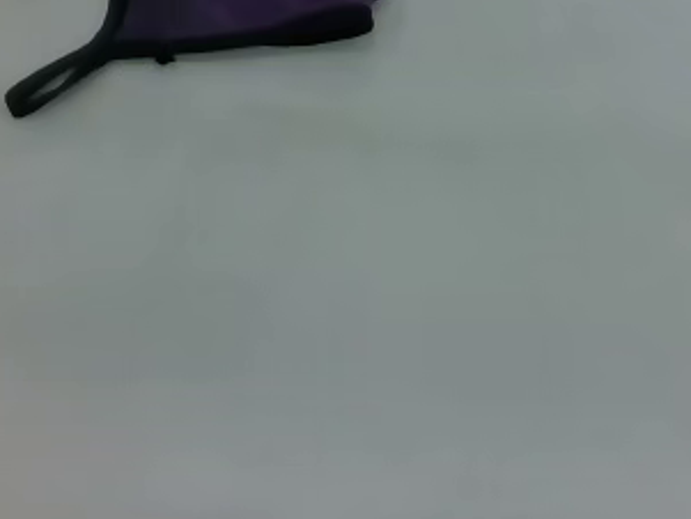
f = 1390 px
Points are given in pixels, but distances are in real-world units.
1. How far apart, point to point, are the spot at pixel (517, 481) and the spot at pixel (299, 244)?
Around 11.9 centimeters.
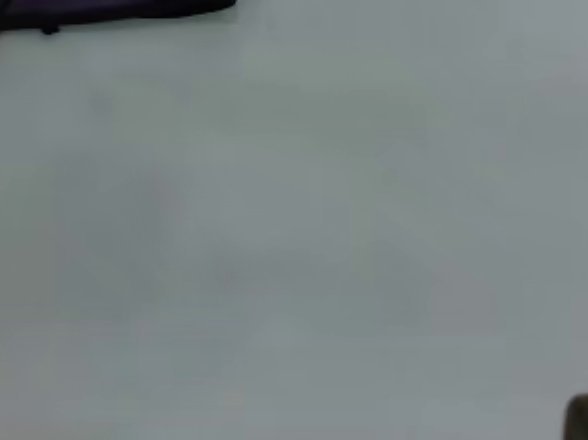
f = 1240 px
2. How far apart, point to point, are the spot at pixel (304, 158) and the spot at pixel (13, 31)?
Around 14.5 centimeters.
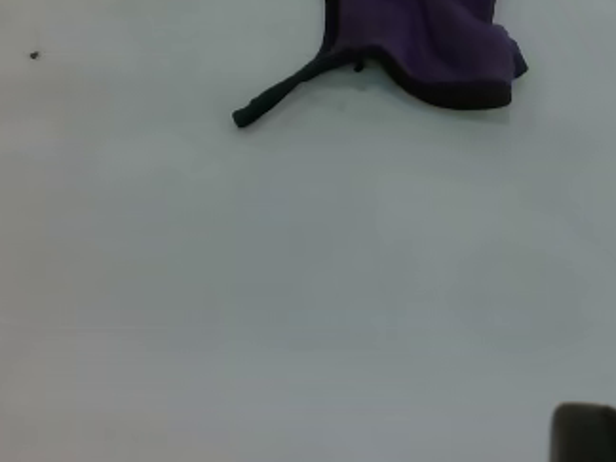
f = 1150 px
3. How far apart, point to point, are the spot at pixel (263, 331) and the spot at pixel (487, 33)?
Around 17.9 centimeters.
